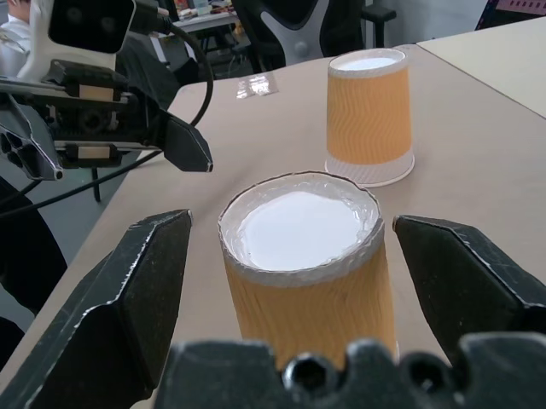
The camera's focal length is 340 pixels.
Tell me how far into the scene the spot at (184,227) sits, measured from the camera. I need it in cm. 10 cm
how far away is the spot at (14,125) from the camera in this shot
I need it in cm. 14 cm
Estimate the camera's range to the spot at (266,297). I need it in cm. 10 cm
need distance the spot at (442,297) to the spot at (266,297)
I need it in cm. 4 cm
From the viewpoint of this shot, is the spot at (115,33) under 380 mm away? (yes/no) yes
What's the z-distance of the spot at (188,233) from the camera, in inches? 4 in
